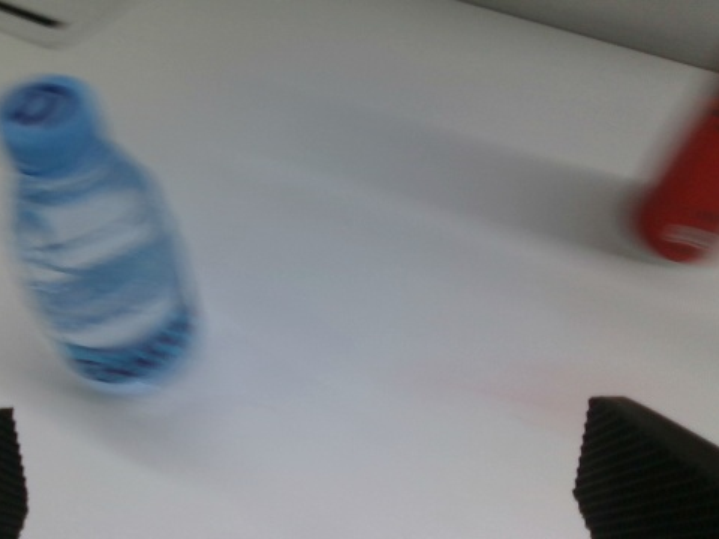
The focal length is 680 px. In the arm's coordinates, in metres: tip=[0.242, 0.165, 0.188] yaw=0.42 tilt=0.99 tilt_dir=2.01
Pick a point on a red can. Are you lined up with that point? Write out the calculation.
Red can: at (701, 180)
Spot straight below the gripper: below the image
Offset right in the image ~ 0.193 m
Offset up in the image ~ 0.187 m
Image right, in the arm's axes = (cos(yaw), sin(yaw)) = (cos(0.42), sin(0.42)) = (0.913, 0.408)
Image up, in the arm's axes = (-sin(yaw), cos(yaw)) = (-0.408, 0.913)
Move = offset right * image right + offset up * image up = 0.193 * (0.913, 0.408) + 0.187 * (-0.408, 0.913) = (0.100, 0.249) m
Target = tip + move = (0.242, 0.165) + (0.100, 0.249) = (0.342, 0.414) m
Length of the move = sqrt(0.100**2 + 0.249**2) = 0.268 m
Lined up (within 0.02 m)? 0.268 >= 0.02, so no
